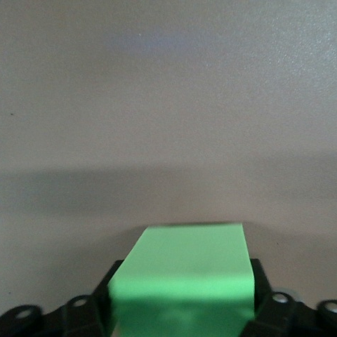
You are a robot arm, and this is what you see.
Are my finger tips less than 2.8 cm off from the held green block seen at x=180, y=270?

no

